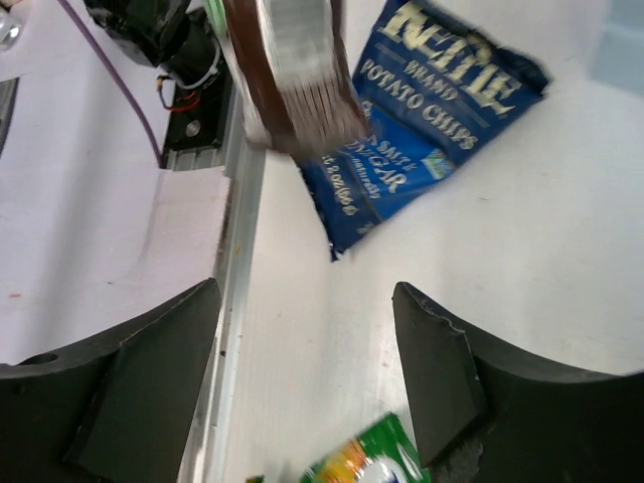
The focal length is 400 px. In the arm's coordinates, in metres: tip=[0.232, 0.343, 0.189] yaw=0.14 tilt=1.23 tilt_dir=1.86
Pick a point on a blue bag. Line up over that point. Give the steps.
Blue bag: pixel (439, 90)
Spot straight below the gripper: (400, 333)
Offset right in the image ≈ 0.049 m
Offset up in the image ≈ 0.167 m
Image right, in the arm's axes = (cos(yaw), sin(yaw)) = (cos(0.14), sin(0.14)) = (0.990, 0.140)
Image up, in the arm's axes = (-sin(yaw), cos(yaw)) = (-0.140, 0.990)
Move = offset right × image right + offset up × image up = 0.049 × (0.990, 0.140) + 0.167 × (-0.140, 0.990) = (0.025, 0.172) m
Target = tip + move = (0.232, 0.343) + (0.025, 0.172) = (0.257, 0.515) m
Length of the move = √(0.025² + 0.172²) = 0.174 m
Lined up before moving (within 0.02 m)? 0.174 ≥ 0.02, so no
